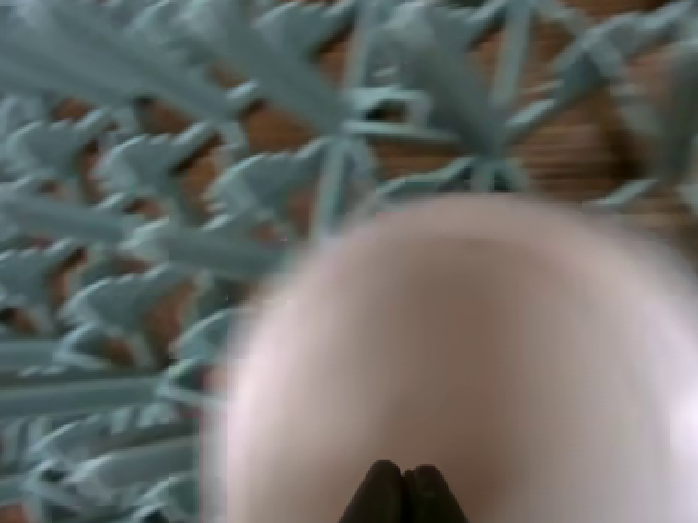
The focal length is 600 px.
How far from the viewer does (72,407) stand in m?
0.192

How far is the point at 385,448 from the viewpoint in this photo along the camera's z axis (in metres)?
0.106

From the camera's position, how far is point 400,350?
0.110 meters

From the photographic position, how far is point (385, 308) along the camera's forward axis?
113 mm

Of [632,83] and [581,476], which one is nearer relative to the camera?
[581,476]

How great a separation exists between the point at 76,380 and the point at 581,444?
158 millimetres

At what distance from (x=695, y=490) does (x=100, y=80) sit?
24.3 cm

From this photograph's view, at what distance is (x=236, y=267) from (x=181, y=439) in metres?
0.047

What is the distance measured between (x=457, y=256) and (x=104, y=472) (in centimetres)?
9.2

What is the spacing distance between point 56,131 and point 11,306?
0.247 feet

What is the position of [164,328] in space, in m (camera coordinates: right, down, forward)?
(-0.070, 0.026, 0.238)

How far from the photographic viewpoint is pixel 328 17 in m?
0.213

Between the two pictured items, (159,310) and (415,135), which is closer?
(415,135)

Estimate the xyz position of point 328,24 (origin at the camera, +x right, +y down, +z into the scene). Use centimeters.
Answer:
(-0.7, -8.3, 21.4)

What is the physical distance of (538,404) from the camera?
98 millimetres

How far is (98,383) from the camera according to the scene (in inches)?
7.90

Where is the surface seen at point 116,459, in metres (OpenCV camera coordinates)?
(-0.052, 0.045, 0.139)

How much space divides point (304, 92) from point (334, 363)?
0.311 feet

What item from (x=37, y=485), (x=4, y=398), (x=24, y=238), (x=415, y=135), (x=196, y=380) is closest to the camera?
(x=4, y=398)

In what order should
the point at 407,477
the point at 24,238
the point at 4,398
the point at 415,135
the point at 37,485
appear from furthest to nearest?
the point at 24,238 > the point at 37,485 > the point at 415,135 > the point at 4,398 > the point at 407,477

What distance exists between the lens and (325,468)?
0.109 metres

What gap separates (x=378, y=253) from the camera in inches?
4.57

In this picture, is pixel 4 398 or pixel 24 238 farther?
pixel 24 238
